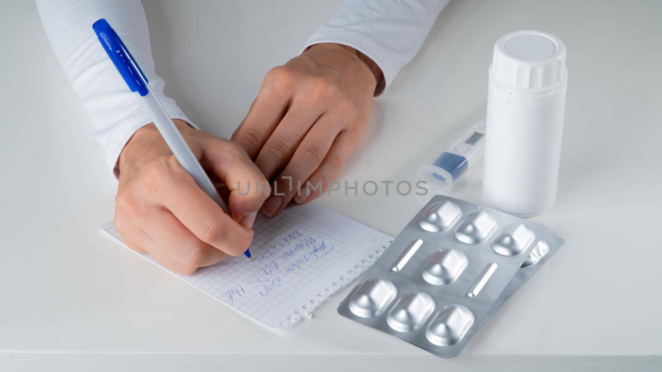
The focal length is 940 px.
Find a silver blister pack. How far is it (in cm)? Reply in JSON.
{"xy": [447, 275], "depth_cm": 47.0}
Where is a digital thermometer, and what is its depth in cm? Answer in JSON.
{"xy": [455, 158], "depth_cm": 55.0}
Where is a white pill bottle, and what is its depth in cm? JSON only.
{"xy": [525, 122], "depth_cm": 47.8}
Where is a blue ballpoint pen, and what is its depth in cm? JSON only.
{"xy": [155, 109], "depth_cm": 45.5}
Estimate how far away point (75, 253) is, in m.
0.52
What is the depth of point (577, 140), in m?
0.56
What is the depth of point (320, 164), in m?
0.56
